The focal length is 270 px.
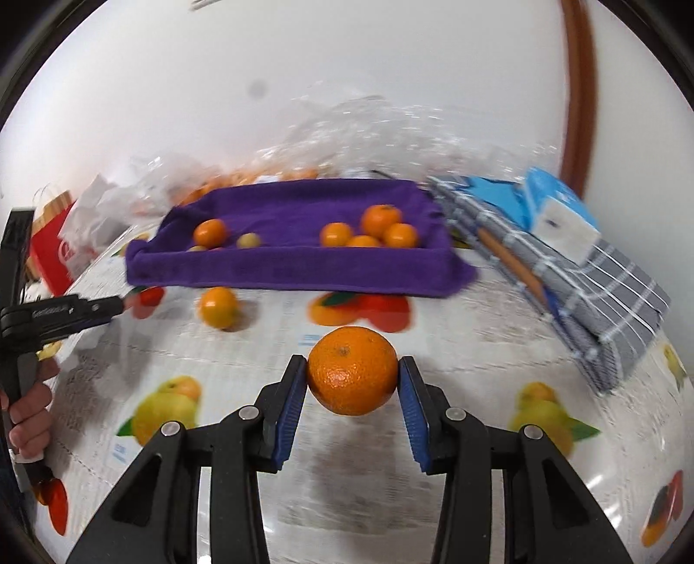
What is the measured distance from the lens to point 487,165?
42.3 cm

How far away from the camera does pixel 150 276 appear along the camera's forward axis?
9.25 inches

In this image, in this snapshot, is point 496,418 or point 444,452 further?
point 496,418

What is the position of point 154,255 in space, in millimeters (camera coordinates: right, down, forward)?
(-210, -42, 224)

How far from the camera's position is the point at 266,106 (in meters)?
0.415

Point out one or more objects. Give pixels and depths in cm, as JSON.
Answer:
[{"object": "towel", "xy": [295, 264], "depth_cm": 21.9}]

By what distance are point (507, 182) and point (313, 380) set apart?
1.416 feet

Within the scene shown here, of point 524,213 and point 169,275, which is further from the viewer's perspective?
point 524,213

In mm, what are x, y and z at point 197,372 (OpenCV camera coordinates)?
(-112, 56, 164)

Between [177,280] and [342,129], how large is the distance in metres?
0.383

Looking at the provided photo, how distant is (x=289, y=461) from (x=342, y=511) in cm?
3.9

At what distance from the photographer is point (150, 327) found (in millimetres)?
196

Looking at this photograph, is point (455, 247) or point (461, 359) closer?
point (461, 359)

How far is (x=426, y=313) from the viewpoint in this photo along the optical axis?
0.678 feet

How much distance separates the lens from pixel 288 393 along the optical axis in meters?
0.088

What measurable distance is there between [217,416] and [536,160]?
0.677 metres

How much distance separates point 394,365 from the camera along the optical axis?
4.37 inches

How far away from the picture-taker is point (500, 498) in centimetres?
9.3
